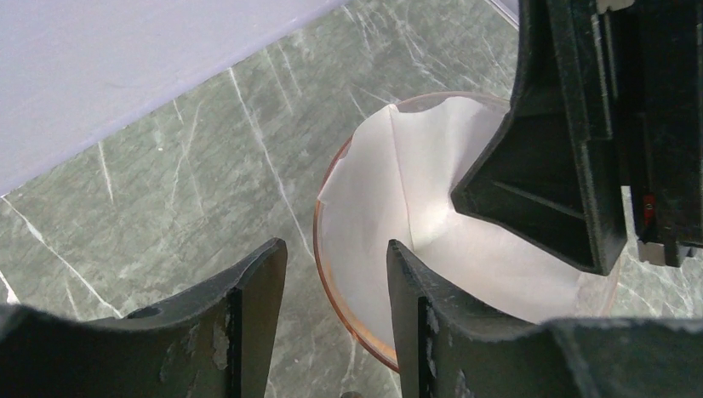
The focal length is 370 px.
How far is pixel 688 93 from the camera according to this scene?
0.08 metres

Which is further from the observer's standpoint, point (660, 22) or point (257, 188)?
point (257, 188)

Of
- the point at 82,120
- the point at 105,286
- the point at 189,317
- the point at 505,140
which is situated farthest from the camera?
the point at 82,120

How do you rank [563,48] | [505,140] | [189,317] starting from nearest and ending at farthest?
[189,317] → [563,48] → [505,140]

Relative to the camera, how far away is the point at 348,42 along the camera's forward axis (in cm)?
43.3

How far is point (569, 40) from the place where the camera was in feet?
0.30

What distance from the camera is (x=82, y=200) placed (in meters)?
0.34

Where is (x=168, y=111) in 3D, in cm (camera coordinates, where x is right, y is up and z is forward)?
(-18.9, 9.0, 37.6)

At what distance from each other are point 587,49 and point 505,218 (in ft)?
0.24

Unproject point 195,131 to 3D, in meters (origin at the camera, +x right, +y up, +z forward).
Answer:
(-0.159, 0.069, 0.372)

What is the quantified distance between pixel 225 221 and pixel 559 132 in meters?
0.30

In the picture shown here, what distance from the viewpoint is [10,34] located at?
24.7 cm

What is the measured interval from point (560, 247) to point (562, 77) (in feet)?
0.22

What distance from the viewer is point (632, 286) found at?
374mm

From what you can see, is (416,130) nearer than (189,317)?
No

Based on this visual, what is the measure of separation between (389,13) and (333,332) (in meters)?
0.38

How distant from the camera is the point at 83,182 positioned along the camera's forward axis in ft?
1.12

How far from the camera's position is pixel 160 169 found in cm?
35.5

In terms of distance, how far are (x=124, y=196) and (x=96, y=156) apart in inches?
2.05

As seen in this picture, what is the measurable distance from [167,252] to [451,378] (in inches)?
13.00

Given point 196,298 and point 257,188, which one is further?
point 257,188

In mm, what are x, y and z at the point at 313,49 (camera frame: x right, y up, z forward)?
(-44, 172, 423)

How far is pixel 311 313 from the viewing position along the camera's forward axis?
1.075ft
